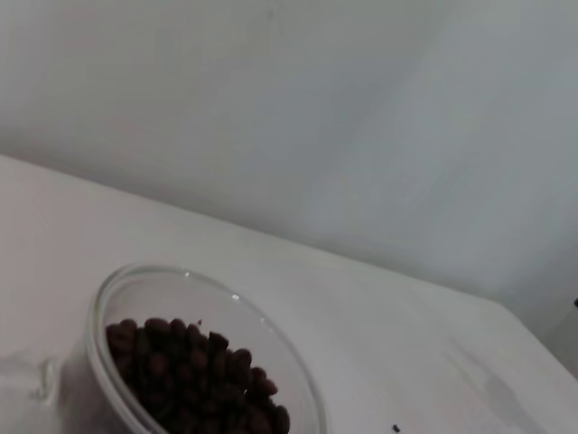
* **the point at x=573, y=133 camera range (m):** 0.636
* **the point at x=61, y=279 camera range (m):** 0.283
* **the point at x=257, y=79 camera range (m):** 0.399
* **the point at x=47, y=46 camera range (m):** 0.318
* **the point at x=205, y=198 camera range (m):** 0.446
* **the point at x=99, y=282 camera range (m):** 0.300
